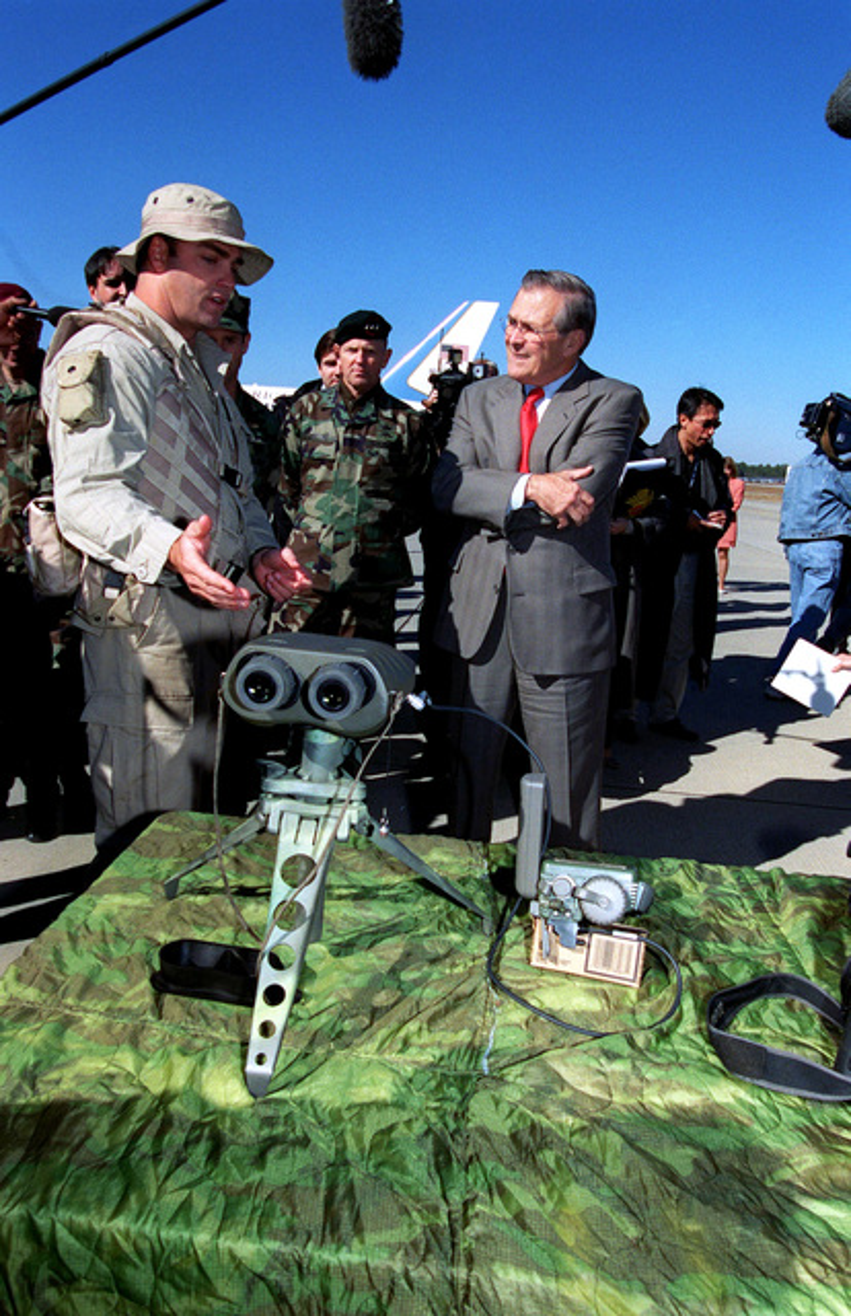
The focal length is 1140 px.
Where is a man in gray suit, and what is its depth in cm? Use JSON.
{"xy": [537, 554], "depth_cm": 278.1}
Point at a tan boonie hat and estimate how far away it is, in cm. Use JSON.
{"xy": [196, 227], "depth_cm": 221.6}
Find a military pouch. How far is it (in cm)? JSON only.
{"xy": [50, 552], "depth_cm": 249.7}
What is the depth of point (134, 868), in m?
2.140
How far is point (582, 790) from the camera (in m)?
2.953
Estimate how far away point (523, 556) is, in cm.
279.3
